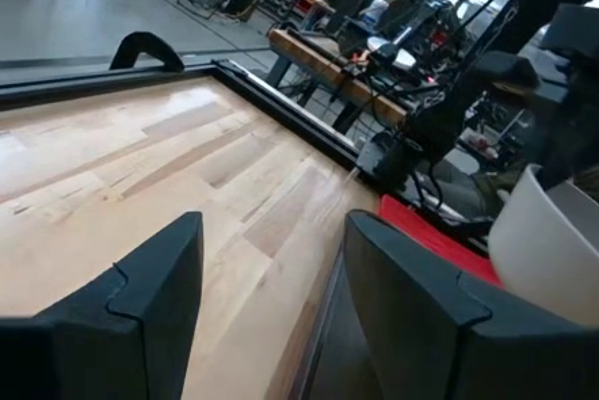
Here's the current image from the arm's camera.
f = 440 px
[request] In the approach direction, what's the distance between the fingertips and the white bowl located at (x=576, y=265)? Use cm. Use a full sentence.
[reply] Along where the gripper points, the separation between its tips and the white bowl located at (x=576, y=265) is 11.6 cm.
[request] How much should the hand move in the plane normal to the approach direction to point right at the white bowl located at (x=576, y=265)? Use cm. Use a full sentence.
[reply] In the tool frame, pointing the fingers straight at the white bowl located at (x=576, y=265) calls for a shift of 18.1 cm to the right and 8.5 cm down.
